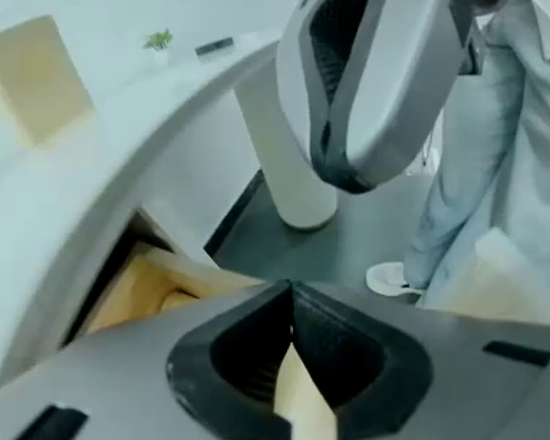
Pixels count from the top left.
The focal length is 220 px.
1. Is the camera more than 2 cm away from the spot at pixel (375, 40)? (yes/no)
yes
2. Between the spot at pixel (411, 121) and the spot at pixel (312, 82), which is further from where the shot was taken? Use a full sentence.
In terms of distance to the camera, between the spot at pixel (312, 82) and the spot at pixel (411, 121) the larger belongs to the spot at pixel (312, 82).
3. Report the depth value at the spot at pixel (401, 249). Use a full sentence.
The distance from the camera to the spot at pixel (401, 249) comes out to 78.4 cm.
